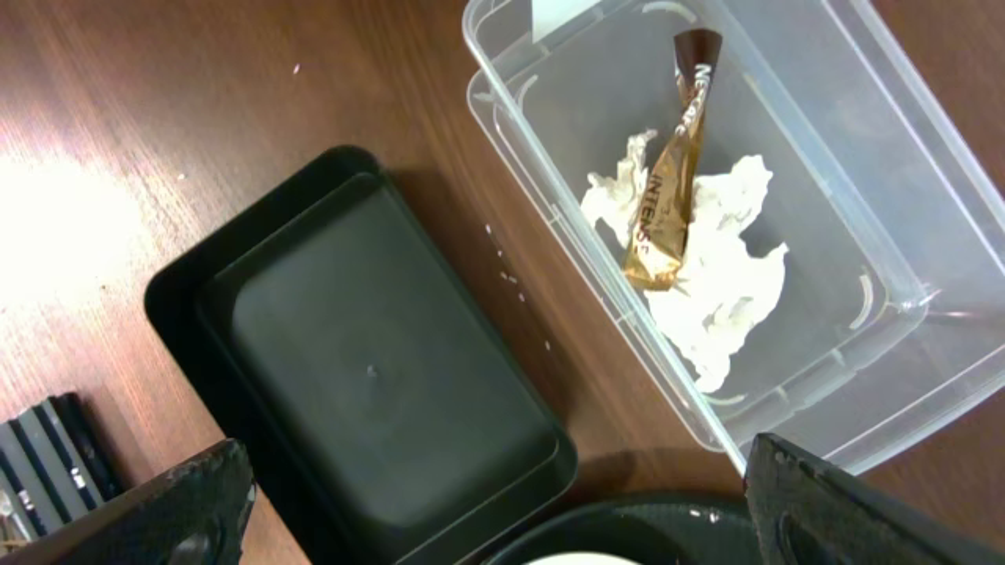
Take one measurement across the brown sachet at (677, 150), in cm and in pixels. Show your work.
True size ≈ 17.1 cm
Edge pixels: (646, 289), (705, 31)
Size in pixels = √((705 - 646)² + (289 - 31)²) = 265 px
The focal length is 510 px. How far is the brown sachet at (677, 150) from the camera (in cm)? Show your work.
Distance = focal length × true size / size in pixels = 510 × 17.1 / 265 = 32.9 cm
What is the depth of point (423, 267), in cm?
36.8
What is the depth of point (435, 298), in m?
0.368
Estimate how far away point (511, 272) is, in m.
0.369
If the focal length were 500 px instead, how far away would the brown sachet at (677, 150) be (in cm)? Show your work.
Distance = focal length × true size / size in pixels = 500 × 17.1 / 265 = 32.3 cm
